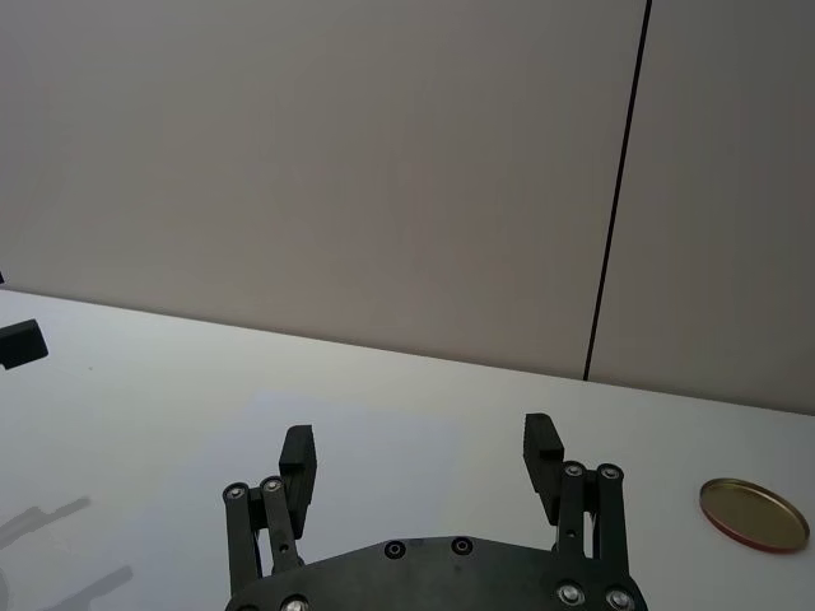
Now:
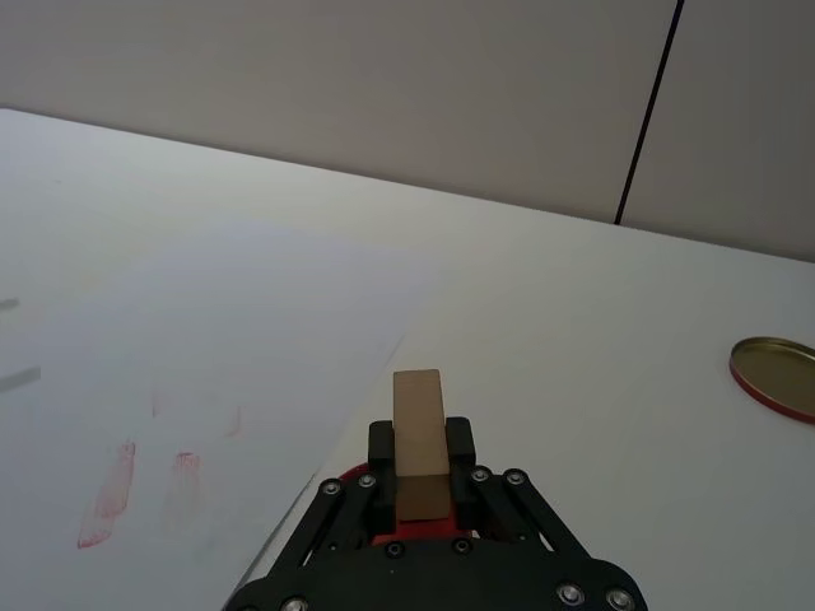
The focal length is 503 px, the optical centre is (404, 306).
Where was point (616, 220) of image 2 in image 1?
[584, 376]
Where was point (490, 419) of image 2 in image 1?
hidden
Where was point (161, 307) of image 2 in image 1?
[219, 492]
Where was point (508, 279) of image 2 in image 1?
[510, 439]
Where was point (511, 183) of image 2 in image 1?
[494, 349]
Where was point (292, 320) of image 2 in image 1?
[338, 495]
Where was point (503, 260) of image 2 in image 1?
[502, 421]
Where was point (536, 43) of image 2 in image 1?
[508, 247]
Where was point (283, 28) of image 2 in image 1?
[298, 233]
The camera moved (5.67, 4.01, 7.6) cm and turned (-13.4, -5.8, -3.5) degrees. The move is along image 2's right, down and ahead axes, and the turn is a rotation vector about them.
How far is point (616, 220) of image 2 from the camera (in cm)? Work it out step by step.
Match in image 1: (584, 376)
Lens distortion: small
With the camera's turn undone = (584, 376) rotated by (13.4, 5.8, 3.5) degrees = (641, 271)
Disparity in y = 271 - 220 = 51 px
Pixels from centre = 271 - 306 = -35 px
Depth = (focal length * move down - pixels from centre * move ahead) / disparity = (503 * 4.01 - (-35) * 7.6) / 51 = (2017.03 - (-266)) / 51 = 2283.03 / 51 = 44.8 cm
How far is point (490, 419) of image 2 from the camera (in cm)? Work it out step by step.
Match in image 1: hidden, so can't triangulate
Depth ~ 26.6 cm
